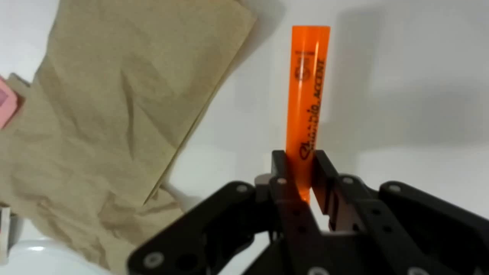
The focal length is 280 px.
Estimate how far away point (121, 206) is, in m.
0.216
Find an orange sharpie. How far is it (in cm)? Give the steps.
Position in the image: (308, 91)
Edge pixels: (287, 112), (319, 114)
Span in pixels = √((319 − 287)² + (114 − 112)²) = 32 px
Real span ≈ 1.6 cm
Depth = focal length × real span ÷ span in pixels = 280 × 1.6 ÷ 32 = 14.0 cm
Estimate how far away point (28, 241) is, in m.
0.239
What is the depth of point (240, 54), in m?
0.173
